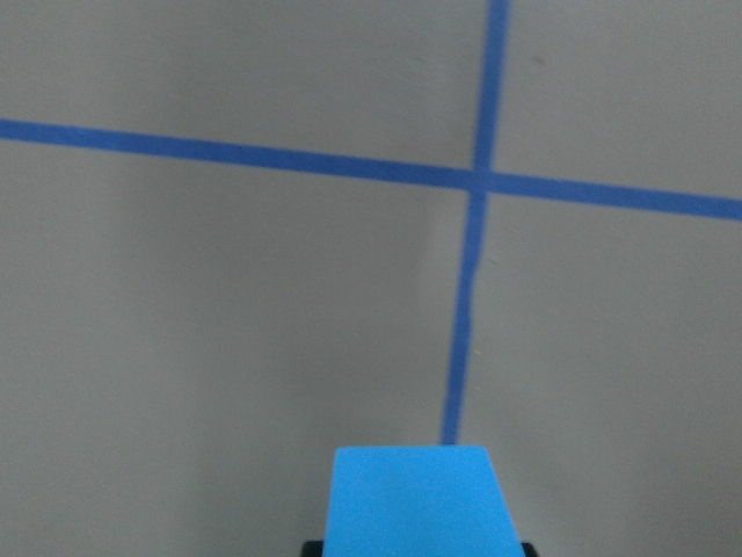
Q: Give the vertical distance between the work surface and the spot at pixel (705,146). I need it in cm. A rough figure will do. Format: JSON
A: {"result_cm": 0}
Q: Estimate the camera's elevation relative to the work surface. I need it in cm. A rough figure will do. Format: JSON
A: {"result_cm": 27}
